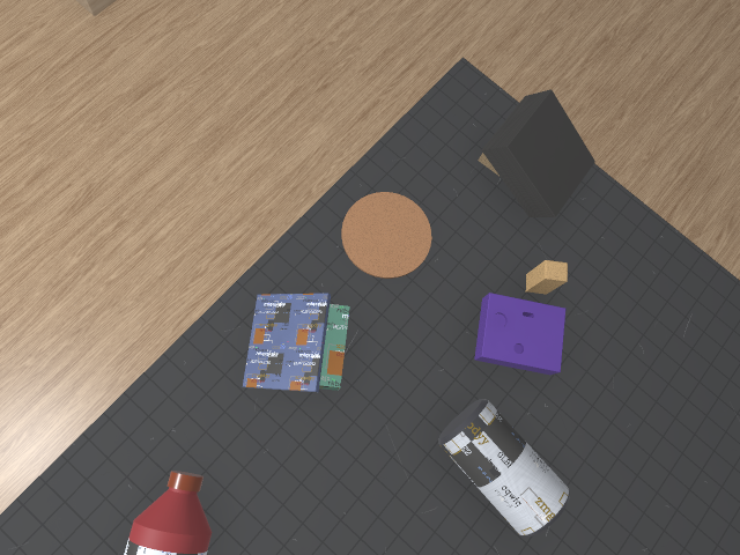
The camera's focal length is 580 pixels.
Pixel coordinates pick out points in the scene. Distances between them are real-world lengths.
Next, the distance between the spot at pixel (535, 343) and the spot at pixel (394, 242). ~7.5 inches
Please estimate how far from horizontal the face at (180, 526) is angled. ~42 degrees
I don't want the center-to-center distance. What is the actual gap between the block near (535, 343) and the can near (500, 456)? ~1.7 inches
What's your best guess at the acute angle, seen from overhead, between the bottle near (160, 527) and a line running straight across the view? ~79 degrees
